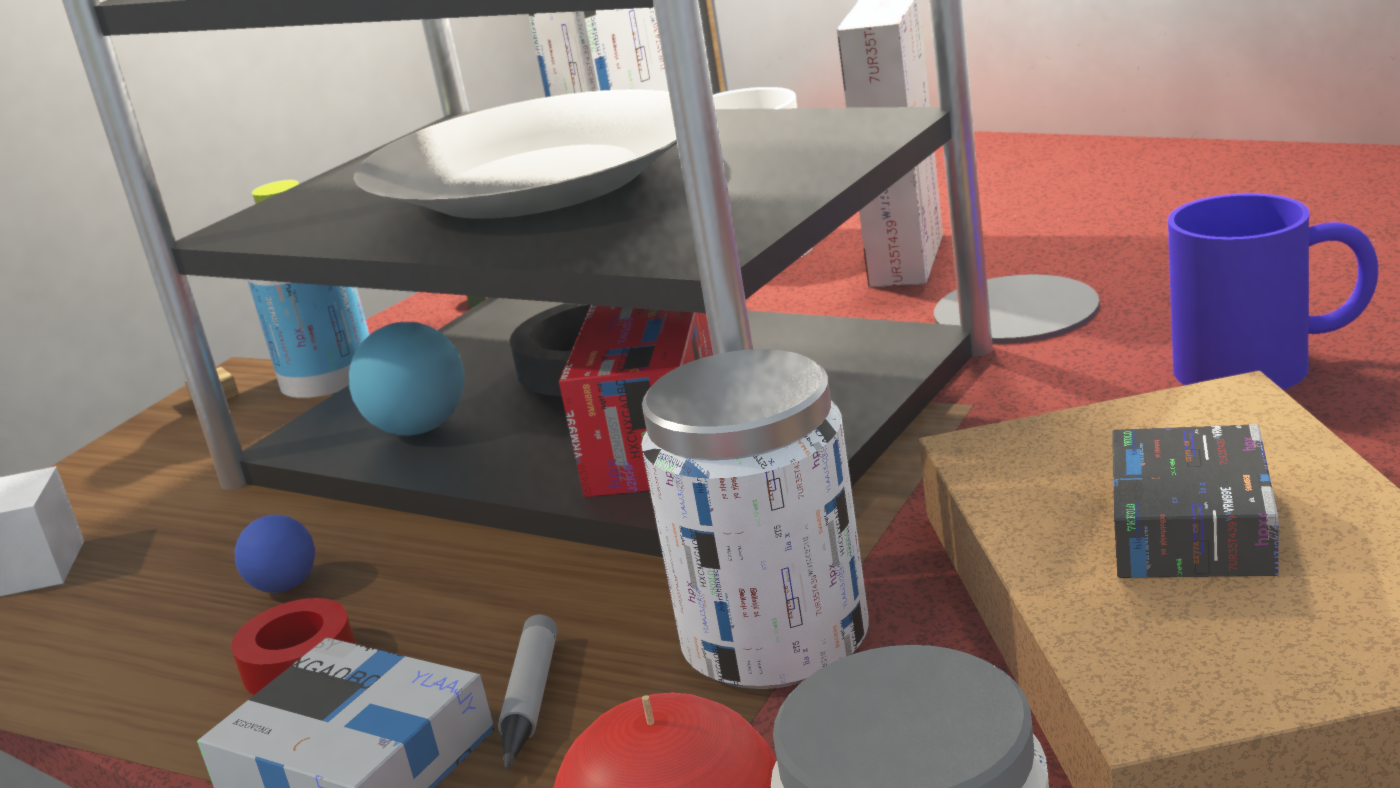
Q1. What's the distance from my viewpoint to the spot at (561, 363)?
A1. About 35.8 in.

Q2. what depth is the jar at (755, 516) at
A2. The camera is 23.7 in from the jar at (755, 516).

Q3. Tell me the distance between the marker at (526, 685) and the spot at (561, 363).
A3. Estimated: 11.7 in.

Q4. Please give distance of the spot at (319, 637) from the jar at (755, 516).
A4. About 9.1 in.

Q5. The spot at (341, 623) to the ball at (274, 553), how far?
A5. The distance is about 3.0 in.

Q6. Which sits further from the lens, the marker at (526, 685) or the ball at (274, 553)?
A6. The ball lies farther out.

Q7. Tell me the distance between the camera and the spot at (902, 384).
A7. Roughly 33.8 in.

